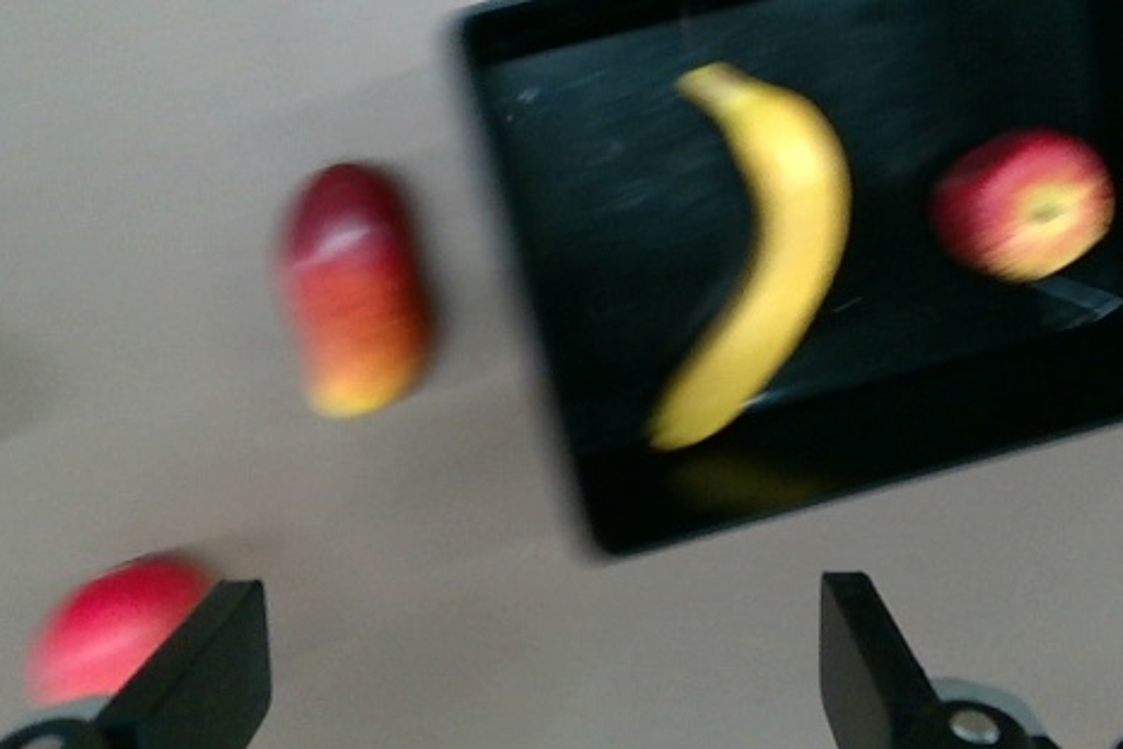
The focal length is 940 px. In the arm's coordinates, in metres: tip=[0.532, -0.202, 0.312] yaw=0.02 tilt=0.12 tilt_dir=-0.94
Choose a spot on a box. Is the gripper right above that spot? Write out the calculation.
Box: at (580, 208)
Spot straight below the gripper: (545, 249)
Gap right in the image ≈ 0.018 m
Gap up in the image ≈ 0.020 m
Image right, in the arm's axes = (cos(yaw), sin(yaw)) = (cos(0.02), sin(0.02)) = (1.000, 0.020)
Image up, in the arm's axes = (-sin(yaw), cos(yaw)) = (-0.020, 1.000)
Move = gap right · image right + gap up · image up = 0.018 · (1.000, 0.020) + 0.020 · (-0.020, 1.000) = (0.018, 0.020) m
New position = tip + move = (0.532, -0.202) + (0.018, 0.020) = (0.550, -0.182) m
Distance to move = √(0.018² + 0.020²) = 0.027 m
Lined up (within 0.02 m)? 0.027 ≥ 0.02, so no
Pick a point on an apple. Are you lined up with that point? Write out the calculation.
Apple: at (1025, 199)
Spot straight below the gripper: (545, 249)
Gap right in the image ≈ 0.221 m
Gap up in the image ≈ 0.027 m
Image right, in the arm's axes = (cos(yaw), sin(yaw)) = (cos(0.02), sin(0.02)) = (1.000, 0.020)
Image up, in the arm's axes = (-sin(yaw), cos(yaw)) = (-0.020, 1.000)
Move = gap right · image right + gap up · image up = 0.221 · (1.000, 0.020) + 0.027 · (-0.020, 1.000) = (0.220, 0.031) m
New position = tip + move = (0.532, -0.202) + (0.220, 0.031) = (0.752, -0.171) m
Distance to move = √(0.220² + 0.031²) = 0.222 m
Lined up (within 0.02 m)? 0.222 ≥ 0.02, so no
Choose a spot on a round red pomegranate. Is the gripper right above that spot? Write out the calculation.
Round red pomegranate: at (114, 626)
Spot straight below the gripper: (545, 249)
Gap right in the image ≈ -0.211 m
Gap up in the image ≈ -0.165 m
Image right, in the arm's axes = (cos(yaw), sin(yaw)) = (cos(0.02), sin(0.02)) = (1.000, 0.020)
Image up, in the arm's axes = (-sin(yaw), cos(yaw)) = (-0.020, 1.000)
Move = gap right · image right + gap up · image up = -0.211 · (1.000, 0.020) + (-0.165) · (-0.020, 1.000) = (-0.208, -0.169) m
New position = tip + move = (0.532, -0.202) + (-0.208, -0.169) = (0.324, -0.371) m
Distance to move = √((-0.208)² + (-0.169)²) = 0.268 m
Lined up (within 0.02 m)? 0.268 ≥ 0.02, so no
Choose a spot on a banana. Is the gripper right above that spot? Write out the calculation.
Banana: at (759, 259)
Spot straight below the gripper: (545, 249)
Gap right in the image ≈ 0.104 m
Gap up in the image ≈ -0.004 m
Image right, in the arm's axes = (cos(yaw), sin(yaw)) = (cos(0.02), sin(0.02)) = (1.000, 0.020)
Image up, in the arm's axes = (-sin(yaw), cos(yaw)) = (-0.020, 1.000)
Move = gap right · image right + gap up · image up = 0.104 · (1.000, 0.020) + (-0.004) · (-0.020, 1.000) = (0.104, -0.002) m
New position = tip + move = (0.532, -0.202) + (0.104, -0.002) = (0.636, -0.204) m
Distance to move = √(0.104² + (-0.002)²) = 0.104 m
Lined up (within 0.02 m)? 0.104 ≥ 0.02, so no
